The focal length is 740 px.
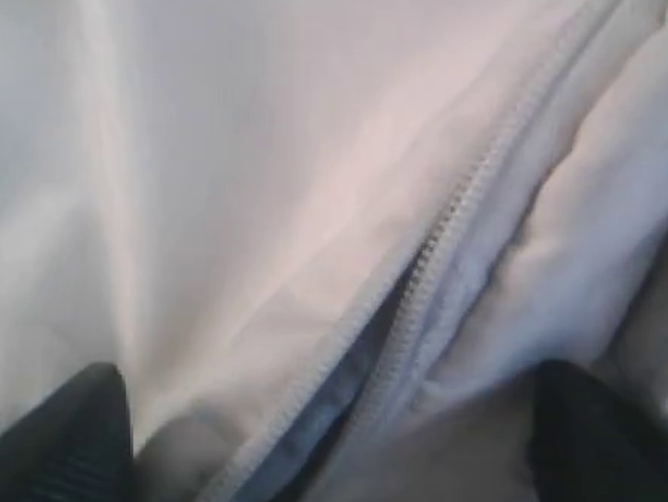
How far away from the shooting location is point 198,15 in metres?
0.15

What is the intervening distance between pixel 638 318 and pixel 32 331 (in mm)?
117

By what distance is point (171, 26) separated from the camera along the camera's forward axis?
14.7 cm

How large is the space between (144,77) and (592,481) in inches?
4.27

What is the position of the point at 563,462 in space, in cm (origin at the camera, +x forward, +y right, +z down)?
(10.8, 3.3, 3.0)

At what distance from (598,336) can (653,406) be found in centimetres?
1.4

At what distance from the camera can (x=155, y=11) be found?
0.15 metres

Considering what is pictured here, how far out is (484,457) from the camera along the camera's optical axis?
12.4cm

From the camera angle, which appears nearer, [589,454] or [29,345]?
[589,454]

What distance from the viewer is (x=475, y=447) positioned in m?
0.12

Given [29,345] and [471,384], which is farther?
[29,345]

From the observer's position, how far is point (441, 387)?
4.60 inches

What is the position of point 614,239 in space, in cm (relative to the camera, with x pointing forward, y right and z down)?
(11.0, 4.1, -0.2)

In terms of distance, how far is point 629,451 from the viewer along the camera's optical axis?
0.298ft

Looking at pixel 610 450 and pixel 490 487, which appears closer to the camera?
pixel 610 450

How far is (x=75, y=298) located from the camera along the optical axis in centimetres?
15.5

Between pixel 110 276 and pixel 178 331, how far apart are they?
2.1cm
